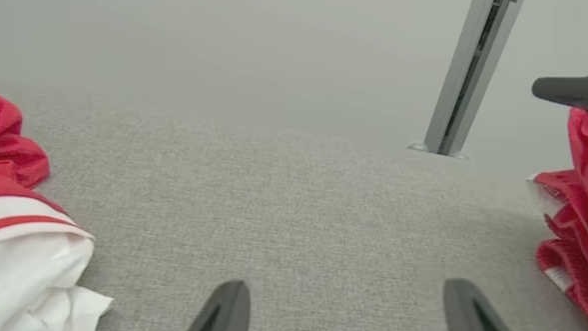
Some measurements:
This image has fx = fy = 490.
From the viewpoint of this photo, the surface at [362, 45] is 71 cm away.
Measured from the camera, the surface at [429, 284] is 25 cm away.
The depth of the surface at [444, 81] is 73 cm.
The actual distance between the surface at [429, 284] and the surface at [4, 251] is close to 19 cm.
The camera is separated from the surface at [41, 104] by 38 cm.
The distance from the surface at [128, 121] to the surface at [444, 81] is 50 cm.
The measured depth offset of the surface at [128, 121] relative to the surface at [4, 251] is 19 cm.
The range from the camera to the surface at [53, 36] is 72 cm.
